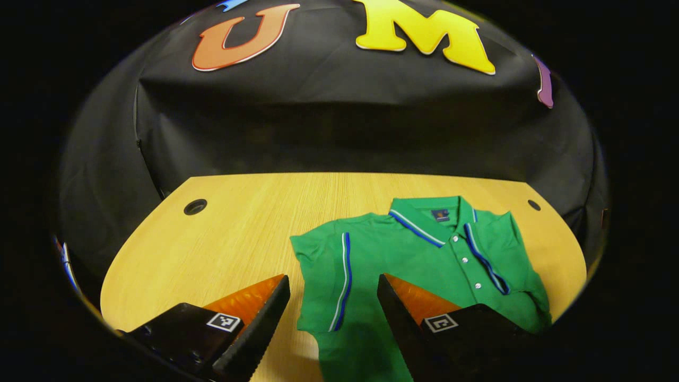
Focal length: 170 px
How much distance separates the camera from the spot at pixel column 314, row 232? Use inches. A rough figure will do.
Its depth is about 9 in.

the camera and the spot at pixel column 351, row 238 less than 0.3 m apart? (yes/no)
Yes.

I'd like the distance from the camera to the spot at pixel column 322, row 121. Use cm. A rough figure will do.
32 cm, roughly.

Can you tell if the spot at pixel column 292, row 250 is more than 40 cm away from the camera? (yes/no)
No.

